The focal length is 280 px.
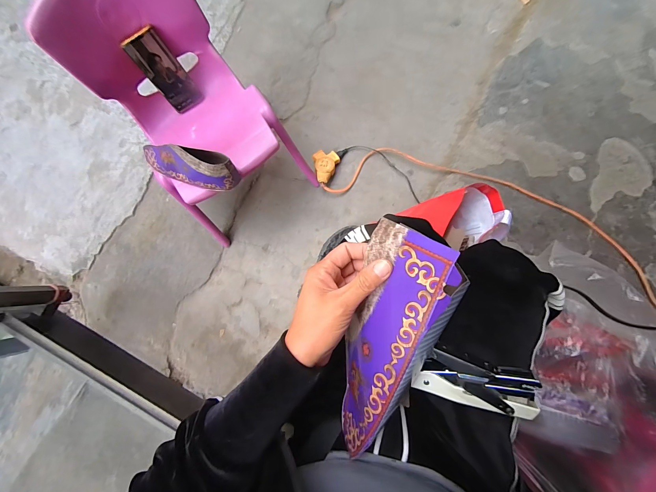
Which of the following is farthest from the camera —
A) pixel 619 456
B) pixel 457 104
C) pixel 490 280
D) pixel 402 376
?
pixel 457 104

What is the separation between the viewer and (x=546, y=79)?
833 mm

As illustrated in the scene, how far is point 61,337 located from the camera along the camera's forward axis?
71.5cm

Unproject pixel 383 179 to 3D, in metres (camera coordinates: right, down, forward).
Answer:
(0.165, -0.195, 0.841)

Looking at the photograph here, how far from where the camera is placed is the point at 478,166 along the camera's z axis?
802 millimetres

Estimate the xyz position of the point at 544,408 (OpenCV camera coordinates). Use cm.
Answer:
(38.9, 29.2, 51.3)

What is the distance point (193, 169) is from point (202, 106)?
205 mm

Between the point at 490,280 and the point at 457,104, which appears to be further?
the point at 457,104

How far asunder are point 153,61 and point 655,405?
1.074 m

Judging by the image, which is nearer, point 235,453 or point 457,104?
point 235,453

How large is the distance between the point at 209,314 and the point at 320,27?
0.961 metres

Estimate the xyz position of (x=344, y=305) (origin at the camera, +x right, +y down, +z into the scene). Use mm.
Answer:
(15, 53, 253)

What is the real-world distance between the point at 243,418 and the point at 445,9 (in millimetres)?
1159

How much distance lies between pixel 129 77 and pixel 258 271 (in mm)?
533

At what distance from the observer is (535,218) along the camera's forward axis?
74.8 cm

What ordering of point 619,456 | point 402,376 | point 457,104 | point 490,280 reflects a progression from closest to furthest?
point 402,376
point 490,280
point 619,456
point 457,104

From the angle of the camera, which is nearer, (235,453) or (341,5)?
(235,453)

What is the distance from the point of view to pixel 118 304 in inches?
34.99

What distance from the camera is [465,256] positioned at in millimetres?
351

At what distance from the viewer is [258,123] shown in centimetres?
64.2

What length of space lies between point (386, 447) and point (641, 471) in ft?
1.539

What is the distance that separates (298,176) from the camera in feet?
2.812

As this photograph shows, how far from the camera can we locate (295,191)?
85.8cm
